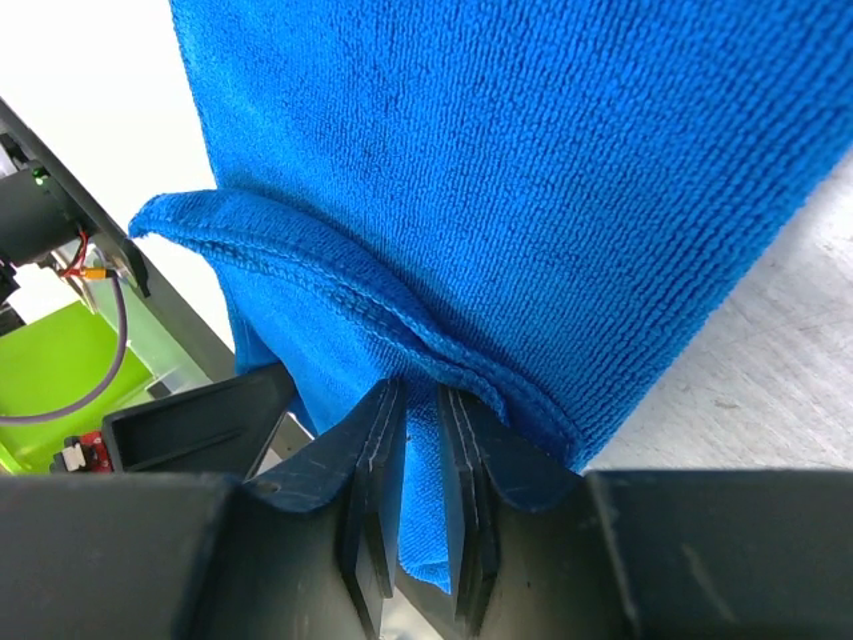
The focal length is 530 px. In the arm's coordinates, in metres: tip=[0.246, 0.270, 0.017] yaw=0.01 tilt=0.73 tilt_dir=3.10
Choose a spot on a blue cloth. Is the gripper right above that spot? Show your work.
Blue cloth: pixel (501, 199)
Spot straight below the gripper: (416, 381)
Error right in the picture: about 0.018 m
Error up in the picture: about 0.069 m
Picture right, in the arm's axes = (cos(yaw), sin(yaw)) = (cos(0.01), sin(0.01)) = (1.000, 0.010)
Picture up, in the arm's axes = (-sin(yaw), cos(yaw)) = (-0.010, 1.000)
Move = error right * picture right + error up * picture up = 0.018 * (1.000, 0.010) + 0.069 * (-0.010, 1.000) = (0.017, 0.069) m
New position = tip + move = (0.246, 0.270) + (0.017, 0.069) = (0.263, 0.339) m
Distance to move = sqrt(0.017^2 + 0.069^2) = 0.071 m
Lined up (within 0.02 m)? 0.071 >= 0.02, so no
